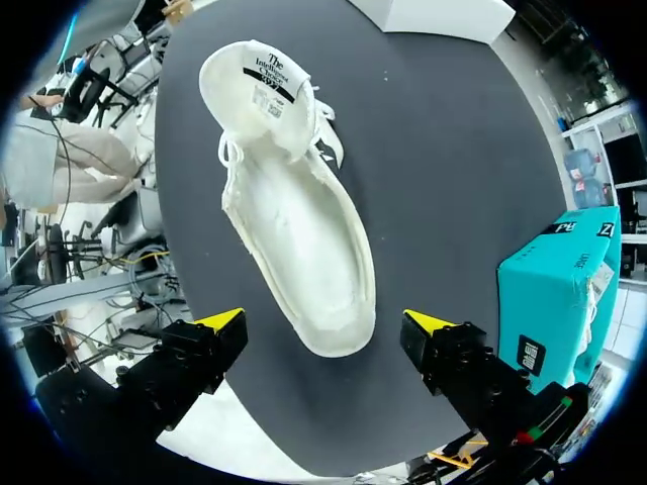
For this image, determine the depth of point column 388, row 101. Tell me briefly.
Roughly 22.2 cm.
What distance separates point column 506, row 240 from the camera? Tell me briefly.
Somewhere near 22.3 cm.
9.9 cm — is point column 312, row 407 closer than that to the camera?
Nope.
